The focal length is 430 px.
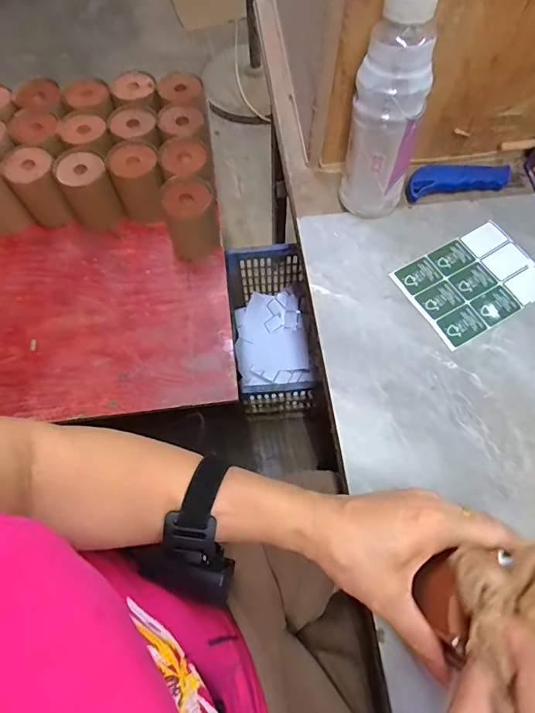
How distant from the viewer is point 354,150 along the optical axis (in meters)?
0.431

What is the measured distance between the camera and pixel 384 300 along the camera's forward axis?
1.452ft

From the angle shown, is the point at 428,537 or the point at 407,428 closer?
the point at 428,537

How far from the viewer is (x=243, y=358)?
1087 mm

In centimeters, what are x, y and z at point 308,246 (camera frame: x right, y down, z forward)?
(4.4, -11.9, 46.5)

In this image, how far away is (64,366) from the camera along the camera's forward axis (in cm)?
68.8

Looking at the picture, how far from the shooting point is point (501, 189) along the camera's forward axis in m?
0.503

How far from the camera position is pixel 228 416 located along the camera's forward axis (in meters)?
1.090

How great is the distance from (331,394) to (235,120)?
1.408 metres

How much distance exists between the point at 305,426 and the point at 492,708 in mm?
867

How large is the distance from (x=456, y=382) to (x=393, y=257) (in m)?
0.149

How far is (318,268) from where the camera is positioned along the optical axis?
0.452 metres

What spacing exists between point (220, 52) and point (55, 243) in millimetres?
1249

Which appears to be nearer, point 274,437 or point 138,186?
point 138,186

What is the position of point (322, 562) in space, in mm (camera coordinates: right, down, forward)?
(38, 143, 299)

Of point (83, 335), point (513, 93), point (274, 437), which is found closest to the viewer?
point (513, 93)

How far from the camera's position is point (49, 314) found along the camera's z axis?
718mm

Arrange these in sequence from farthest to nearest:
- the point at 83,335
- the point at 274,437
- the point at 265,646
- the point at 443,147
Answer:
1. the point at 274,437
2. the point at 83,335
3. the point at 443,147
4. the point at 265,646

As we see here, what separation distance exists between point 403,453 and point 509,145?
1.302 feet

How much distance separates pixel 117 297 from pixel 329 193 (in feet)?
1.403

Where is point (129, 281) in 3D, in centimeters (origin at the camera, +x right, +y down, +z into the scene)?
(-24.0, -13.0, 74.8)

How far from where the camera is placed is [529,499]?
14.44 inches

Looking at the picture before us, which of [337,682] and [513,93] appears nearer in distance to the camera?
[337,682]
